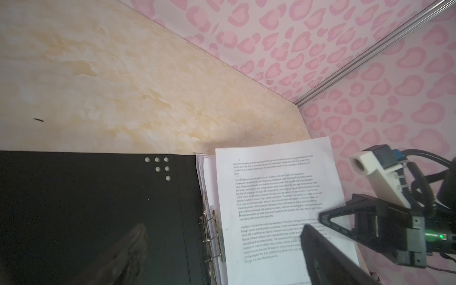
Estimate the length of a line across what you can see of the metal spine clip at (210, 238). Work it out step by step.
Physical span ≈ 3.3 cm
Edge pixels: (201, 240), (222, 237)
Span in pixels = √((222 - 201)² + (240 - 237)²) = 21 px
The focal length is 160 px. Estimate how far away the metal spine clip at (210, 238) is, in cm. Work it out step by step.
Depth = focal length · physical span / span in pixels = 160 · 3.3 / 21 = 25.1 cm
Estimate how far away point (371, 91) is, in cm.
66.3
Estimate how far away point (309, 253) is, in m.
0.09
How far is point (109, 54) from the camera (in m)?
0.29
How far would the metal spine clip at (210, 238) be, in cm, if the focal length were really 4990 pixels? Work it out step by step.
Depth = focal length · physical span / span in pixels = 4990 · 3.3 / 21 = 784.1 cm
